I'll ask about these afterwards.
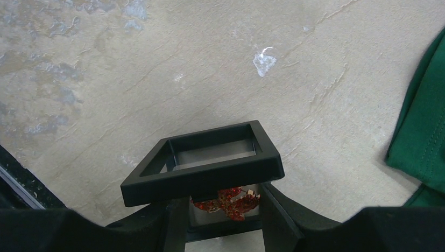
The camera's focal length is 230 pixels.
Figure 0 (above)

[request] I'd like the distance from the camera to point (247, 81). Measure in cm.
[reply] 17.7 cm.
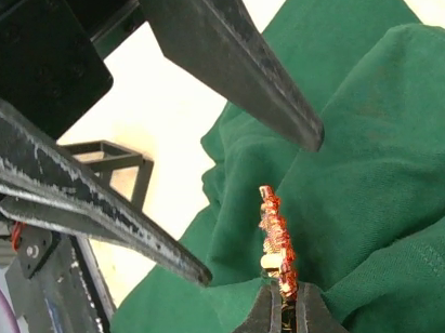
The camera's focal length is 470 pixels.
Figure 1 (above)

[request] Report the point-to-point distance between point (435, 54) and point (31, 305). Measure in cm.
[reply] 50.2 cm.
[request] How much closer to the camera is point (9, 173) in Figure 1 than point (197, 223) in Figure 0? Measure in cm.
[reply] 5.1 cm.
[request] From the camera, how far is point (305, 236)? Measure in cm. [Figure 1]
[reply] 17.5 cm.
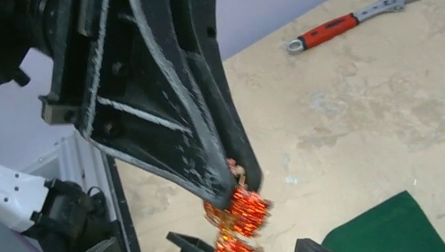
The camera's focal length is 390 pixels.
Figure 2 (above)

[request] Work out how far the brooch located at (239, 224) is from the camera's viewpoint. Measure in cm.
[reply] 15.3 cm.
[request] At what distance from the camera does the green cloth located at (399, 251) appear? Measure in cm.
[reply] 44.5 cm.
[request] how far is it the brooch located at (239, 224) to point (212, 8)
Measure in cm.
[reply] 10.8 cm.
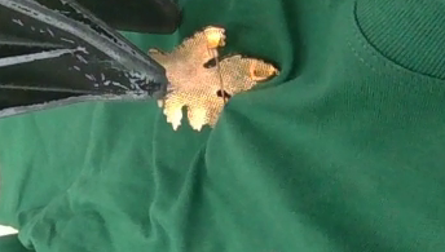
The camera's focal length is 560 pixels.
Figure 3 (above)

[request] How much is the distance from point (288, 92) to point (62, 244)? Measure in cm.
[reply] 15.7 cm.
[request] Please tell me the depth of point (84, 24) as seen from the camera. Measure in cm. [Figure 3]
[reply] 16.6 cm.
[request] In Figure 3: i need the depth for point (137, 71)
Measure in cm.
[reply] 18.1 cm.
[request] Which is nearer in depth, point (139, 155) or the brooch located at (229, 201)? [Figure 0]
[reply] The brooch located at (229, 201).
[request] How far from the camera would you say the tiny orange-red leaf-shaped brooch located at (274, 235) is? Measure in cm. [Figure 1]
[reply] 14.0 cm.
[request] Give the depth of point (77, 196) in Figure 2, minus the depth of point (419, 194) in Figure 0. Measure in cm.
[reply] 37.2 cm.
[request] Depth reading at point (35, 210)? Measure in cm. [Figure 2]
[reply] 48.3 cm.
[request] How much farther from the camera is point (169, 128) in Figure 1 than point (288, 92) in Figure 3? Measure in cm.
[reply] 22.9 cm.
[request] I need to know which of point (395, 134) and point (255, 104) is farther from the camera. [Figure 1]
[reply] Point (395, 134).
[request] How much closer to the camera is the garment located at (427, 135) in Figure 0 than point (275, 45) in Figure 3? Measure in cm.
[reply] 5.3 cm.
